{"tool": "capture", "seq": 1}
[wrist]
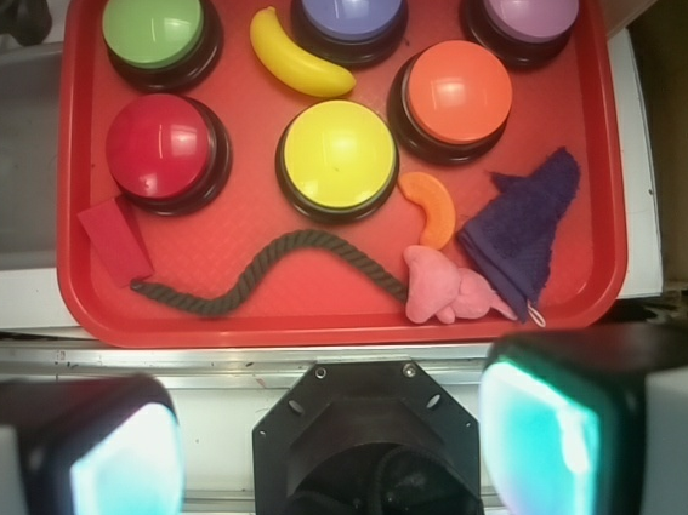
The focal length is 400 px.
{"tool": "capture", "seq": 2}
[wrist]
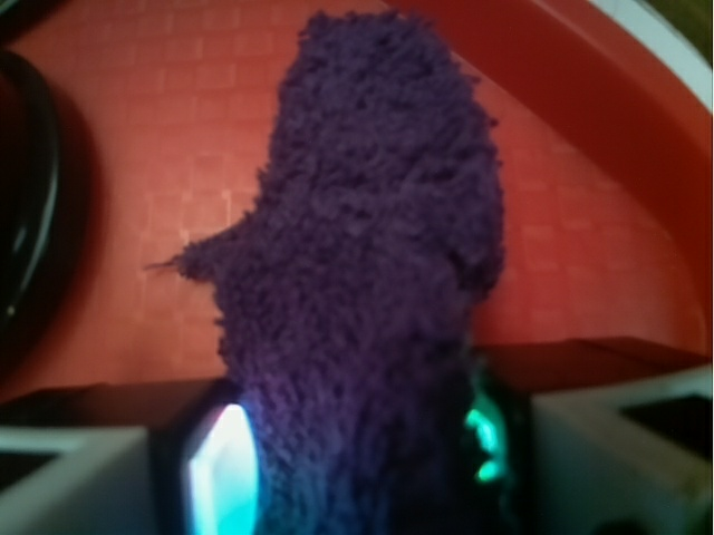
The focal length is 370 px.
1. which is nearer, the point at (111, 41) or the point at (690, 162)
The point at (690, 162) is closest.
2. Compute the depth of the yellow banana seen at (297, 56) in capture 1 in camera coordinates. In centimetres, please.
Maybe 27.8cm.
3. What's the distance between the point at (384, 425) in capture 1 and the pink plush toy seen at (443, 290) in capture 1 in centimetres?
Roughly 9.3cm in a straight line.
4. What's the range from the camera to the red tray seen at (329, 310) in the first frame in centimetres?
Close to 29.1cm.
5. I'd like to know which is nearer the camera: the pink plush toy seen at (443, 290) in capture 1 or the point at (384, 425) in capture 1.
The point at (384, 425) in capture 1 is the nearer one.
